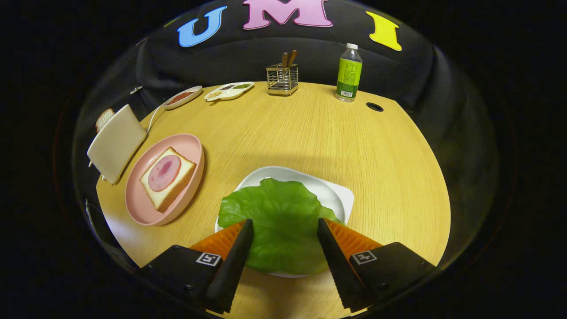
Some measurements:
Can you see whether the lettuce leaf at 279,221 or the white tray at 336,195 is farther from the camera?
The white tray.

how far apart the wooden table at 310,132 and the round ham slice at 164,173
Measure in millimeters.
Roughly 276 millimeters.

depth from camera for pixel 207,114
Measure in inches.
Roughly 13.8 inches.

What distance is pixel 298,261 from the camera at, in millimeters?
Roughly 112 millimeters.

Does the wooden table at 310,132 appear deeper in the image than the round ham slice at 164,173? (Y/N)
Y.

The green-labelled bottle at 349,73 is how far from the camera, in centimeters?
Roughly 27.2 centimeters.

